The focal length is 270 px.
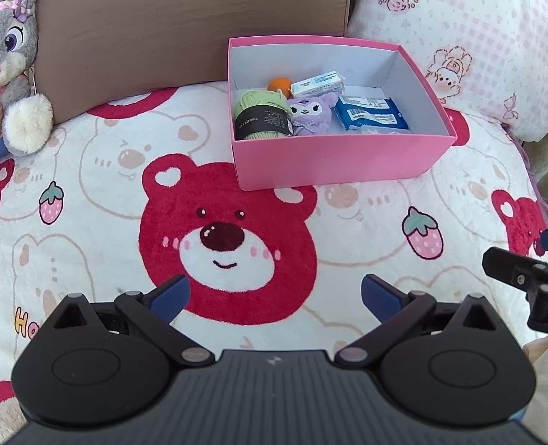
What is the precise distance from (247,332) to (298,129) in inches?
10.67

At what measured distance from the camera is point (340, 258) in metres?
0.33

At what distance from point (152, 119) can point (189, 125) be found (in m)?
0.07

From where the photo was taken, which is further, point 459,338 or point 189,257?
point 189,257

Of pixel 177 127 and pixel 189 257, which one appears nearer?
pixel 189 257

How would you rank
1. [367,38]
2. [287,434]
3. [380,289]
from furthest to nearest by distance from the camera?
[367,38] > [380,289] > [287,434]

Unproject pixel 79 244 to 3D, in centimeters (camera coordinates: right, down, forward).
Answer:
(-27.9, 3.5, 31.1)

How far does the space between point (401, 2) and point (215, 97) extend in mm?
362

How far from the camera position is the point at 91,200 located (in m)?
0.34

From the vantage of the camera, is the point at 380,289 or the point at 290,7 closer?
the point at 380,289

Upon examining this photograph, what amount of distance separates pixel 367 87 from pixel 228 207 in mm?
346

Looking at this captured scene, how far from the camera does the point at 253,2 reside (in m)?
0.29

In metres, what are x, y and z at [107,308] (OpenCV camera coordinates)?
(-0.065, 0.034, 0.086)

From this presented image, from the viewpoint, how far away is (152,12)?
291 mm

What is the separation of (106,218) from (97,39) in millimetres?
312

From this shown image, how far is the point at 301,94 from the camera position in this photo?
377mm

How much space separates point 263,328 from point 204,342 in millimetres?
69

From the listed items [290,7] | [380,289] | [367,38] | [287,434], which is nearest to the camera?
[287,434]

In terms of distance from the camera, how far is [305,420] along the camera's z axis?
0.04m

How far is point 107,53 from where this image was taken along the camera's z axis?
1.057 ft

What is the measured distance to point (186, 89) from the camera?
42.0 centimetres

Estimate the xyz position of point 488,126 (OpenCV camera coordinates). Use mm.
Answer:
(490, -213, 435)

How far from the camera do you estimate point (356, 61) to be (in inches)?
14.99
